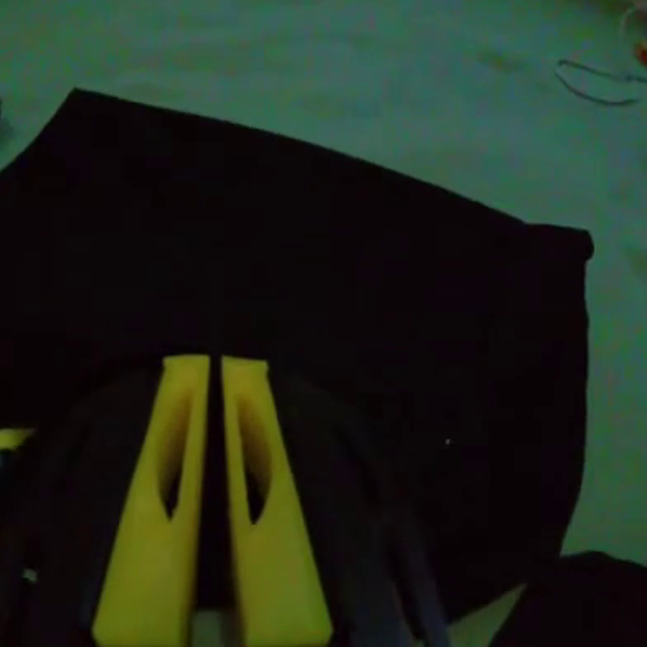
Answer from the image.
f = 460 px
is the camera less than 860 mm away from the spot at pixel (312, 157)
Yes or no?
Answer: Yes
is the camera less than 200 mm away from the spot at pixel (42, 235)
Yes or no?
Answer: No
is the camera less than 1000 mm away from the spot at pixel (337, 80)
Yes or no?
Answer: Yes
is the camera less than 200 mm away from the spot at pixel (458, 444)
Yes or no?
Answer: No
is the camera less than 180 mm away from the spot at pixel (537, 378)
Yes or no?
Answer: No
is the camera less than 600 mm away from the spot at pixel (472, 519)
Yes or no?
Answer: Yes
